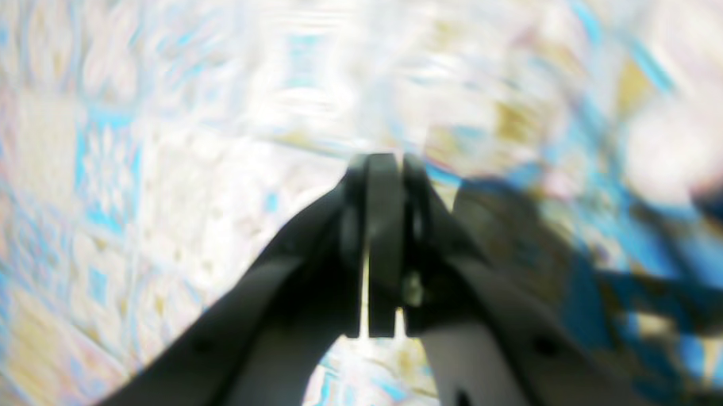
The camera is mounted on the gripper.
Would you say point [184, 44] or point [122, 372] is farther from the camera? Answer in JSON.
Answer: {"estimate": "point [122, 372]"}
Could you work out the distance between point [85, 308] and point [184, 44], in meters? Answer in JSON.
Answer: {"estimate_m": 0.233}
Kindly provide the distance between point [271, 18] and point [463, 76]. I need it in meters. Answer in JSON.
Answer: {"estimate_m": 0.112}
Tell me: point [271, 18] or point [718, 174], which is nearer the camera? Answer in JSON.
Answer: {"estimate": "point [718, 174]"}
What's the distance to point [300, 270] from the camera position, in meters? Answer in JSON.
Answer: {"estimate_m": 0.080}
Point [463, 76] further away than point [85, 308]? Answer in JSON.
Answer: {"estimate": false}
